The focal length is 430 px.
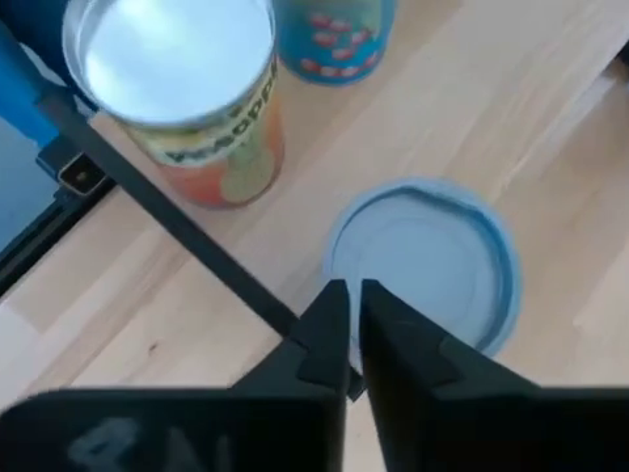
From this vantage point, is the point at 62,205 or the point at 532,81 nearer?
the point at 532,81

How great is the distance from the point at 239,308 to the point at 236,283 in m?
0.182

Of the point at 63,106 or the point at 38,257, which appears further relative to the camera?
the point at 38,257

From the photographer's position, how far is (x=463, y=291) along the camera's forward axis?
13.8 centimetres

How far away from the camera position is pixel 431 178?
0.231m

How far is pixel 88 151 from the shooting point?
0.643 feet

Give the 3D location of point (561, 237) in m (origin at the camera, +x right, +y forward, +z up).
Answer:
(0.222, 0.381, -0.002)

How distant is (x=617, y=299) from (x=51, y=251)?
1.627ft

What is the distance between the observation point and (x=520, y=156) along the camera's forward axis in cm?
23.5

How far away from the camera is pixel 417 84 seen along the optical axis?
0.244 m

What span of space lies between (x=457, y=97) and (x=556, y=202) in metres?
0.207

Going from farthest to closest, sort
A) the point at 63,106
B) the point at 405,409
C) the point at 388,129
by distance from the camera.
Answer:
1. the point at 388,129
2. the point at 63,106
3. the point at 405,409

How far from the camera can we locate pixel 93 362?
34.4 cm

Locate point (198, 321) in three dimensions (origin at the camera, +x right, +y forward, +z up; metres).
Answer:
(-0.098, 0.354, -0.072)

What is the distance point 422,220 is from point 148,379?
28.9 centimetres

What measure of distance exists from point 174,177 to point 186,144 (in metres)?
0.037

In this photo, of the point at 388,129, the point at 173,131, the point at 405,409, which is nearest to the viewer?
the point at 405,409

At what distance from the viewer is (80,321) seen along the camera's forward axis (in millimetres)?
351

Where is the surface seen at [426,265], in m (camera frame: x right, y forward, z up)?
(0.037, 0.141, -0.010)

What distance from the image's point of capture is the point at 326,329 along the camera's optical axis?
0.077 metres

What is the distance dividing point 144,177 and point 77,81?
0.218 ft

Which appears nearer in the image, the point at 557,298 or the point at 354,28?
the point at 354,28

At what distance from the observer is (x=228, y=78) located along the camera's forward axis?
133 millimetres
